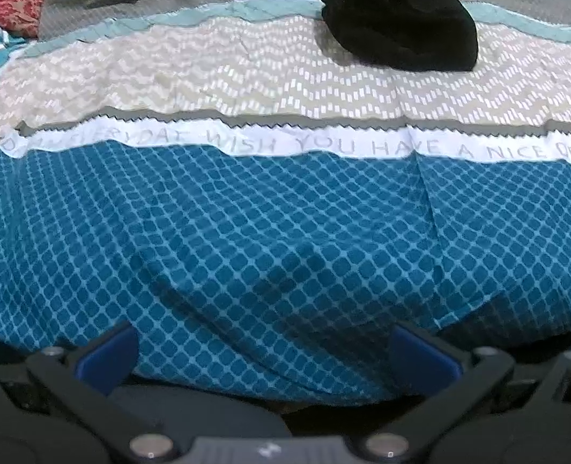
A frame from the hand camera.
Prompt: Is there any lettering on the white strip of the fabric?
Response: Yes, there are words printed along the white strip.

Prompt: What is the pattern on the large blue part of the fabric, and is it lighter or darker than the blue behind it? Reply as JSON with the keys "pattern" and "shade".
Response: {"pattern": "lattice", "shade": "lighter"}

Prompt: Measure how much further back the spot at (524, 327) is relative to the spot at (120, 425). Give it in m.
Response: 0.174 m

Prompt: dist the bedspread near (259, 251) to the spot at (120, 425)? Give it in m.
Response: 0.192 m

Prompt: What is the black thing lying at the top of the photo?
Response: It is a soft-looking black item, perhaps a piece of cloth or a hat, but it isn't clear exactly which.

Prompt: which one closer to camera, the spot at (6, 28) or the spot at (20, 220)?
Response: The spot at (20, 220)

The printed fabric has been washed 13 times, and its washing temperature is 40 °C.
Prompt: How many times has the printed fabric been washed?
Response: 13 times

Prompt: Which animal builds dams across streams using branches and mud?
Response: The beaver

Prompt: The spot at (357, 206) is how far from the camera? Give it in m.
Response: 0.290 m

